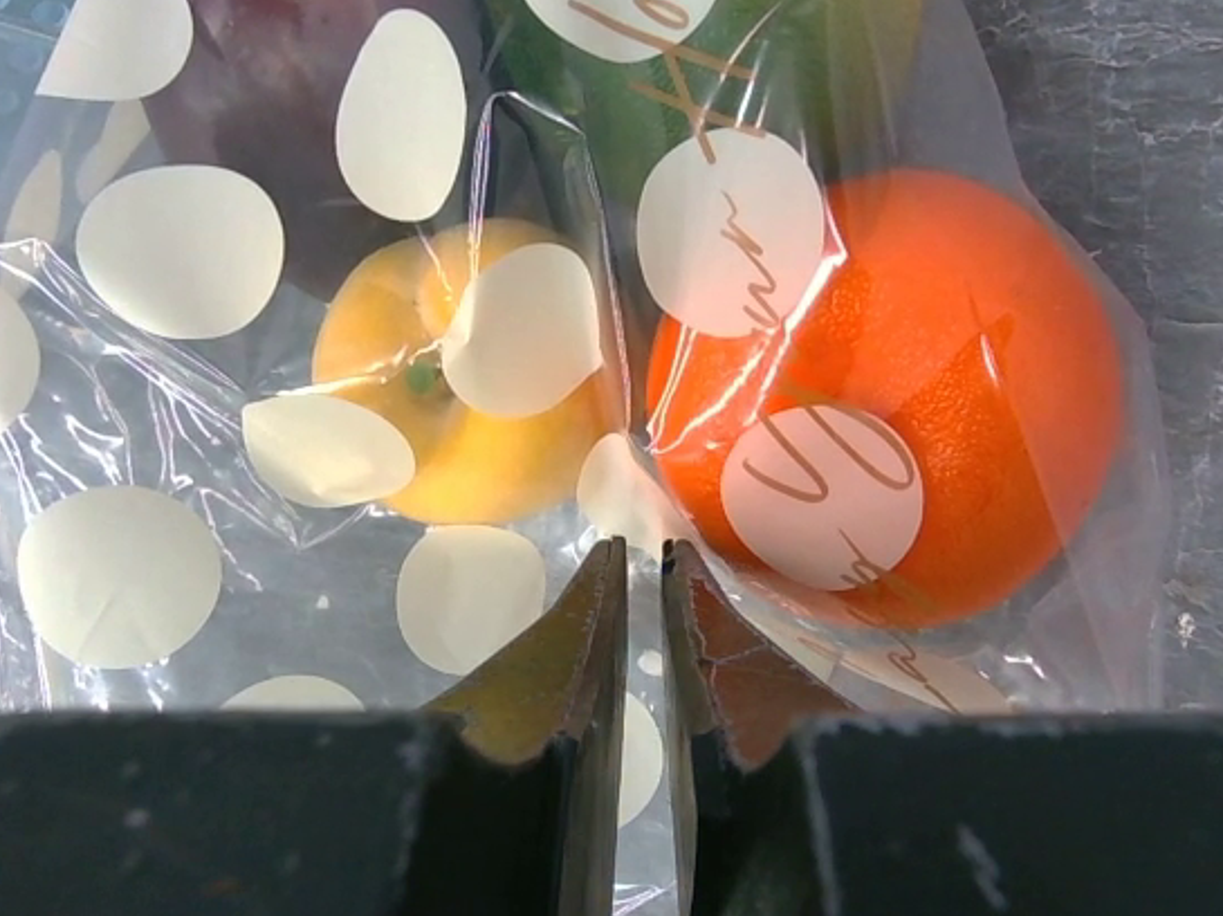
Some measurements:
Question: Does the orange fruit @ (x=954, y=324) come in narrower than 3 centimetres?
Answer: nope

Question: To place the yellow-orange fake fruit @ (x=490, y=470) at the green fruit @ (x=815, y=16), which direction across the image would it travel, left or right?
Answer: right

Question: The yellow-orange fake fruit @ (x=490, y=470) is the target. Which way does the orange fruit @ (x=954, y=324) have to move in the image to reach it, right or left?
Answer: left

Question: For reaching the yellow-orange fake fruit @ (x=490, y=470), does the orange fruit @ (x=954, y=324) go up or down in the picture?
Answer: down

